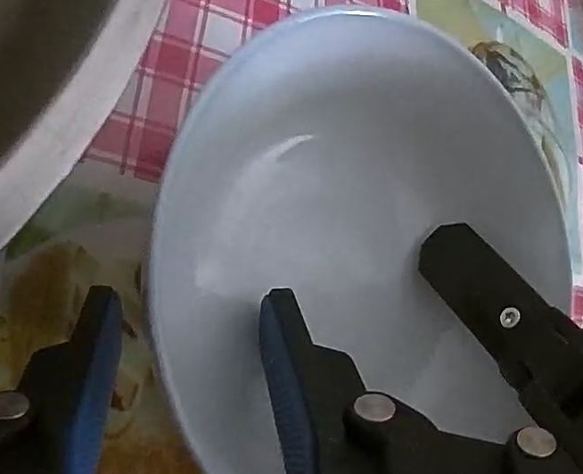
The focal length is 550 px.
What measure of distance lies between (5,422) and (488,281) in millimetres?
112

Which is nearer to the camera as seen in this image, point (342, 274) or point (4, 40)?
point (4, 40)

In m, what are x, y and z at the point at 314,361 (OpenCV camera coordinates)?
(0.004, 0.022, 0.095)

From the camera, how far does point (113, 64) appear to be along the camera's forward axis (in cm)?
7.5

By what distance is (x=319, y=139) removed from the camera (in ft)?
0.430

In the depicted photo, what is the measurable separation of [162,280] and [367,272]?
75 millimetres

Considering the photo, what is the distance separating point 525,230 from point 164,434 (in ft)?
0.354

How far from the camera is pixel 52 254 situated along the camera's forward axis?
0.393ft

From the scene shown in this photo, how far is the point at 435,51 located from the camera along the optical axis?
4.80 inches

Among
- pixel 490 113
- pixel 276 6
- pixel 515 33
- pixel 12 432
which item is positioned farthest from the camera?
pixel 515 33

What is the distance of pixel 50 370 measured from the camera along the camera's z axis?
83mm

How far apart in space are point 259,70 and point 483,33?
0.162 metres

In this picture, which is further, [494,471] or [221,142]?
[221,142]

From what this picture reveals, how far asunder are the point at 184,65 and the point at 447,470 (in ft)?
0.395

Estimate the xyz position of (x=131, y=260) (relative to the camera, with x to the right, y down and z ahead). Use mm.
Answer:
(-39, 6, 130)

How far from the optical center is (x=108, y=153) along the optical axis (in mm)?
130

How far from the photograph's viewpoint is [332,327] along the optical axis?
5.48 inches

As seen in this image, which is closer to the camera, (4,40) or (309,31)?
(4,40)

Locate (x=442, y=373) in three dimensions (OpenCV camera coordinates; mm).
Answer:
(42, 38, 143)

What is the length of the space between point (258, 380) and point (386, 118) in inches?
2.76

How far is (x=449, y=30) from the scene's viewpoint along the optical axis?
0.683 ft

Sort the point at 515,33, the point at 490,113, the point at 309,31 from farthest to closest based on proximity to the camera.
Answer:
the point at 515,33 > the point at 490,113 > the point at 309,31

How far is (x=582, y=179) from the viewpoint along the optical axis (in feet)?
0.815
